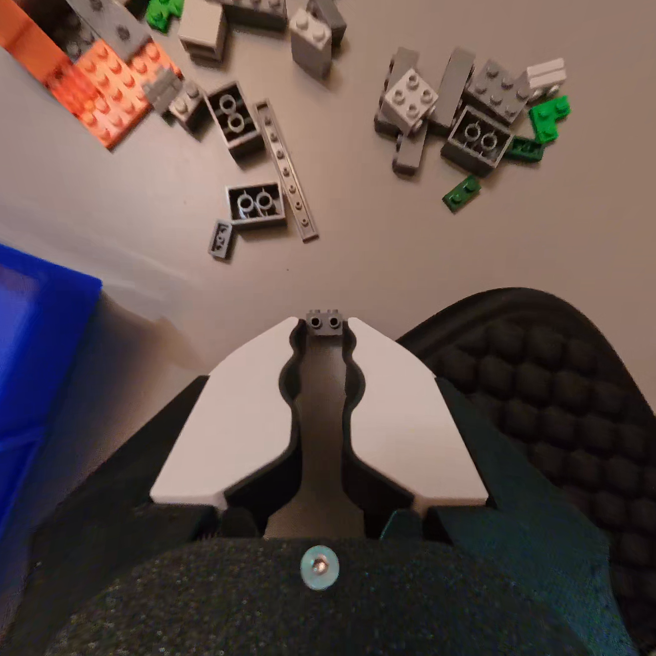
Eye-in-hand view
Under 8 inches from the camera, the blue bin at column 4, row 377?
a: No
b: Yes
b
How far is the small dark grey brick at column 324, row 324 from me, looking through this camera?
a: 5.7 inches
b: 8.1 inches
a
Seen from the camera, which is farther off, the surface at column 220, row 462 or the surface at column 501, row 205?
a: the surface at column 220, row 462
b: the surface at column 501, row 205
b
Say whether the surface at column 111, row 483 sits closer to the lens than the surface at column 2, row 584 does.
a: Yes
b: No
a
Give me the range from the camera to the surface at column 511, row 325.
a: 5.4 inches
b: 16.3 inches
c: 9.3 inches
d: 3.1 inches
a
